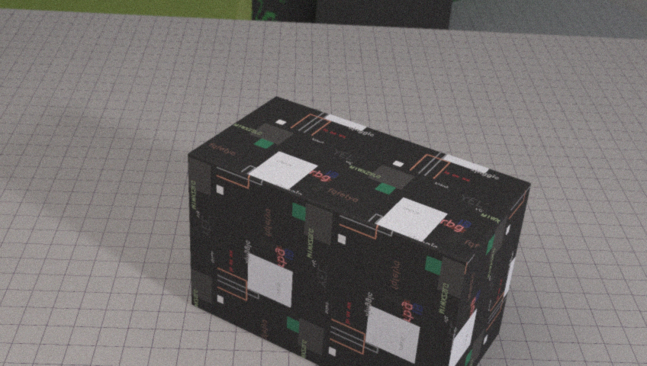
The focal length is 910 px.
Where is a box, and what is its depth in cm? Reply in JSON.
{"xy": [350, 240], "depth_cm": 34.9}
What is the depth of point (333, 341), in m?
0.38
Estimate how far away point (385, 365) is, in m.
0.37
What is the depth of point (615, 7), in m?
3.36
